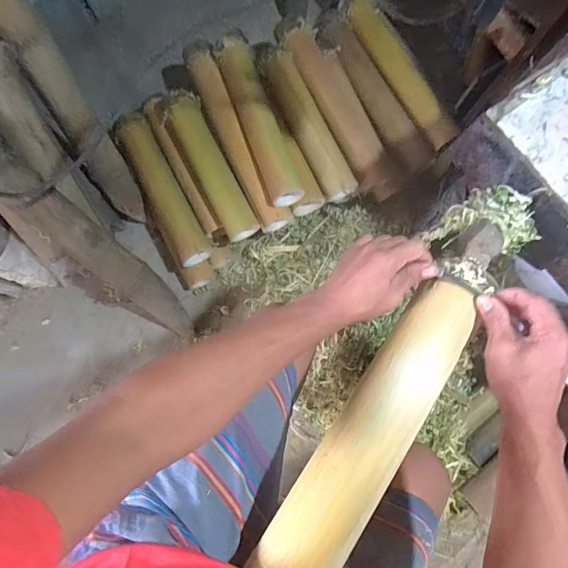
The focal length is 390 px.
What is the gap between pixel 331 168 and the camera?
801mm

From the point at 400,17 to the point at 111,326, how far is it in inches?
39.66

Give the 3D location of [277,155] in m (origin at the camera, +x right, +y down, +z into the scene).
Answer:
(-0.013, -0.255, 0.785)

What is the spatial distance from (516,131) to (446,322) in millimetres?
257

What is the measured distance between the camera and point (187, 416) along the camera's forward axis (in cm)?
31.5

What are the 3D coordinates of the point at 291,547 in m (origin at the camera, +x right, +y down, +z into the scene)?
(0.007, 0.249, 0.372)

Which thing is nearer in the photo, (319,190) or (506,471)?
(506,471)

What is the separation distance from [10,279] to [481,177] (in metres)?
0.873

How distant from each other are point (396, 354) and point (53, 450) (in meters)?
0.322

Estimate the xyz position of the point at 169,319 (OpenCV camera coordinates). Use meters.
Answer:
(-0.241, 0.074, 0.827)

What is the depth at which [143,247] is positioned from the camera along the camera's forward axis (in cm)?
95.0

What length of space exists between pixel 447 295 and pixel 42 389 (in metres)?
0.841

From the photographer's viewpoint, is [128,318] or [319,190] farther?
[128,318]

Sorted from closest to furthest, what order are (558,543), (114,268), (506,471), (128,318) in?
(558,543), (506,471), (114,268), (128,318)

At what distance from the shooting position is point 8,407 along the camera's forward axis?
0.851 m

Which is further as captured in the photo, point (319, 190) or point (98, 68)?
point (98, 68)

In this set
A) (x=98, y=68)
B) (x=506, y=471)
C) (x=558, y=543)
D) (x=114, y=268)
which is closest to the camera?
(x=558, y=543)

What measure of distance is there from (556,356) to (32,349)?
944 mm

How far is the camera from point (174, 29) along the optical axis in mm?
1079

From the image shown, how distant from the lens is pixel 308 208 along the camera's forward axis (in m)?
0.833

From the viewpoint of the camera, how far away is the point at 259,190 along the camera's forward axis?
0.818 m

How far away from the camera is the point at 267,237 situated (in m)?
0.897

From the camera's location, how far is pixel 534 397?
36.9cm
